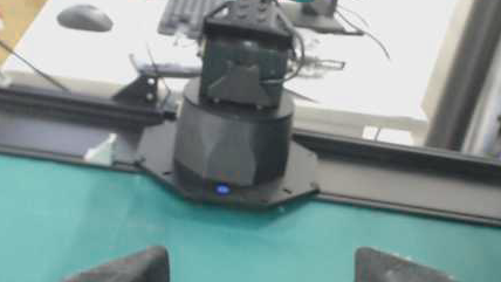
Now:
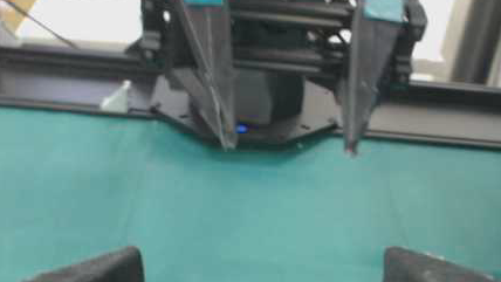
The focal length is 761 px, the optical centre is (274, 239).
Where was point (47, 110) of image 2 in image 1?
[30, 158]
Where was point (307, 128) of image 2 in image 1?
[289, 192]
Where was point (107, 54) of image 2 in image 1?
[94, 100]
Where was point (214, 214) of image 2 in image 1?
[192, 281]
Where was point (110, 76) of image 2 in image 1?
[96, 123]
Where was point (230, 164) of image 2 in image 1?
[210, 226]
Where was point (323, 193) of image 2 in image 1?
[301, 262]
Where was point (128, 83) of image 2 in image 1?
[113, 136]
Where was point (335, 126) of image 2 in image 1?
[317, 191]
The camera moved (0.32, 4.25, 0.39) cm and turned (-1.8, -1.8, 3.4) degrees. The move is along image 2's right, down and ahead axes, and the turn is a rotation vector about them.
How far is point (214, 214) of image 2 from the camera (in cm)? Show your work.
Same point in image 1: (192, 281)
Lens distortion: small
Without the rotation = (192, 281) rotated by (1.8, 1.8, -3.4) degrees = (218, 261)
Disparity in y = 261 - 214 = 47 px
Pixels from centre = 261 - 239 = 22 px
Depth = (focal length × move down - pixels from centre × move ahead) / disparity = (761 × 4.25 - 22 × 0.39) / 47 = (3234.25 - 8.58) / 47 = 3225.67 / 47 = 68.6 cm
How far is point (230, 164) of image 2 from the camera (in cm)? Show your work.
Same point in image 1: (210, 226)
Lens distortion: small
Without the rotation = (210, 226) rotated by (1.8, 1.8, -3.4) degrees = (233, 205)
Disparity in y = 205 - 164 = 41 px
Pixels from centre = 205 - 239 = -34 px
Depth = (focal length × move down - pixels from centre × move ahead) / disparity = (761 × 4.25 - (-34) × 0.39) / 41 = (3234.25 - (-13.26)) / 41 = 3247.51 / 41 = 79.2 cm
